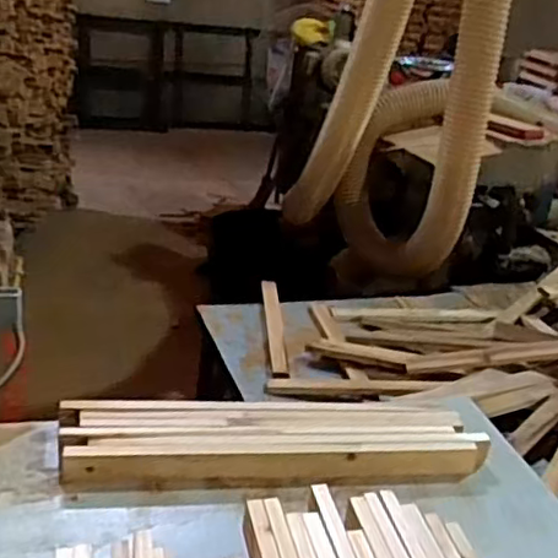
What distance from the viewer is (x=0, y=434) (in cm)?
91.0

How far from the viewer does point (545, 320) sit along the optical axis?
1.872 meters

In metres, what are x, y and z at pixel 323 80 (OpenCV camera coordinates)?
(0.160, -0.719, 2.636)

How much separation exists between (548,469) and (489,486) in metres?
0.445

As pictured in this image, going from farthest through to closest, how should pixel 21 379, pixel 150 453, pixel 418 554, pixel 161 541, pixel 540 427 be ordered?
1. pixel 21 379
2. pixel 540 427
3. pixel 150 453
4. pixel 161 541
5. pixel 418 554

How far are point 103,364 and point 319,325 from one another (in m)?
1.193

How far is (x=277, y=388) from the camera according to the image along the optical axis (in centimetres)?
156.3

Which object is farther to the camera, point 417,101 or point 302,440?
point 417,101

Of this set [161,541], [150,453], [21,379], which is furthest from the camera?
[21,379]

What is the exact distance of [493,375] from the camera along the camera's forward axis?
144.2 centimetres

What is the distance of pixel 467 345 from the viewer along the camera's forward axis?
5.425 ft

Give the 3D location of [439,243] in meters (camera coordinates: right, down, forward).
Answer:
(0.450, -0.099, 2.036)

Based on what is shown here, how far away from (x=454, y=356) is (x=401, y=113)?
3.273 feet

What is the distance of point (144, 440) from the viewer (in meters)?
0.873

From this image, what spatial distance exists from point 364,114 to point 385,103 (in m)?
0.253

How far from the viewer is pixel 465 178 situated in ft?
6.298

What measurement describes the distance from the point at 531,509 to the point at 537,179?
1406mm

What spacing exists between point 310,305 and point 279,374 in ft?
1.141

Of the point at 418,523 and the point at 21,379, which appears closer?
the point at 418,523

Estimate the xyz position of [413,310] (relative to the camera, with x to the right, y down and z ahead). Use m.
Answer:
(0.364, 0.086, 1.967)

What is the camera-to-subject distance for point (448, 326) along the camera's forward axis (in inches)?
72.24

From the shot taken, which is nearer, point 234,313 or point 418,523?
point 418,523

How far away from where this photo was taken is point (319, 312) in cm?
185.2
